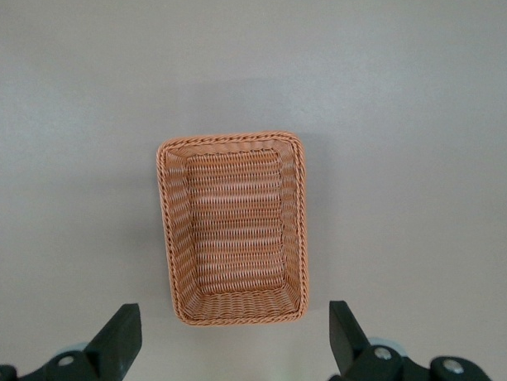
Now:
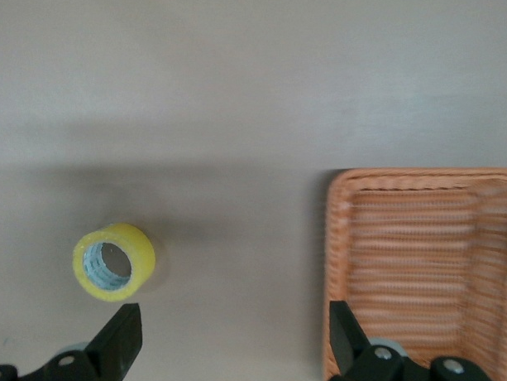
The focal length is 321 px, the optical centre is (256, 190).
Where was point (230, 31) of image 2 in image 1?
[79, 36]
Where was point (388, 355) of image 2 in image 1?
on the gripper
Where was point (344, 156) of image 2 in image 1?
[179, 131]
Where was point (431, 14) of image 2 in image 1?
[230, 17]
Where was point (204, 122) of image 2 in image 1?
[68, 110]
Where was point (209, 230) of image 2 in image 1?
[81, 196]
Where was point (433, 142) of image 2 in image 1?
[245, 116]
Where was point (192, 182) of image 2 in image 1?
[63, 158]
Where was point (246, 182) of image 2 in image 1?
[106, 156]
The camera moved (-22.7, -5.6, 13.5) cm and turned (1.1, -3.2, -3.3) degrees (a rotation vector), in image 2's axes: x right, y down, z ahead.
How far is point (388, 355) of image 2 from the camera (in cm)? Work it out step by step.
Match in image 1: it moves with the camera, so can't triangulate
Depth ~ 10.2 cm
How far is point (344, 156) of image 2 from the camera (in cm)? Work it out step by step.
Match in image 1: (179, 131)
Lens distortion: small
Without the rotation = (179, 131) rotated by (-1.1, 3.2, 3.3) degrees = (201, 134)
Parallax in x = 201 - 344 = -143 px
Pixels from centre = 201 - 256 = -55 px
Depth = (focal length * move right - pixels from centre * move ahead) / parallax = (321 * (-22.7) - (-55) * 13.5) / (-143) = (-7286.7 - (-742.5)) / (-143) = -6544.2 / (-143) = 45.8 cm
